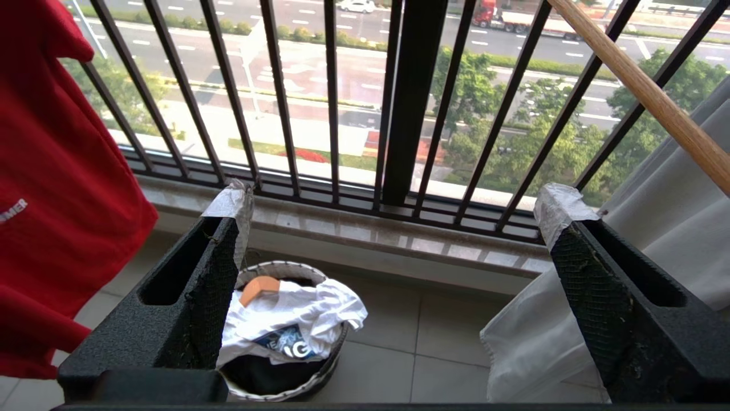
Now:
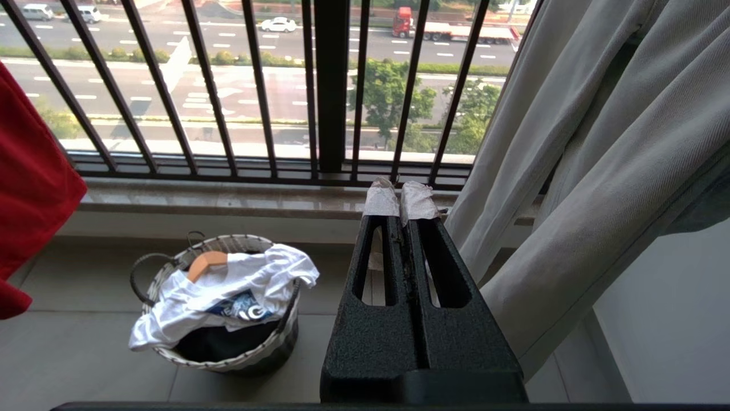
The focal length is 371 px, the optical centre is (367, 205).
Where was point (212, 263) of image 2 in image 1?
[264, 289]
